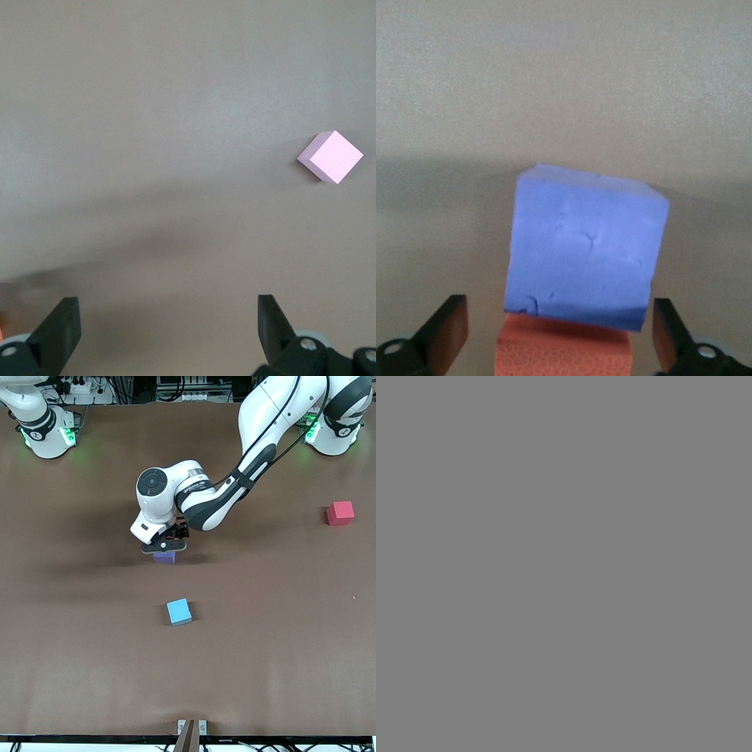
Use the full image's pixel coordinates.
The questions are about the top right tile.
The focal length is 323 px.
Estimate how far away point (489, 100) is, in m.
0.177
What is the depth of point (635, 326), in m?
0.134
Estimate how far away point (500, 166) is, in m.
0.183
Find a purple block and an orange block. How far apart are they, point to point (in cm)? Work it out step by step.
Purple block: pixel (586, 242), depth ≈ 12.9 cm
Orange block: pixel (562, 360), depth ≈ 13.3 cm
Difference in the image plane ≈ 5.1 cm
Depth difference = 13.3 − 12.9 = 0.4 cm
Distance = √(difference in the image plane² + depth difference²) = √(5.1² + 0.4²) = 5.1 cm
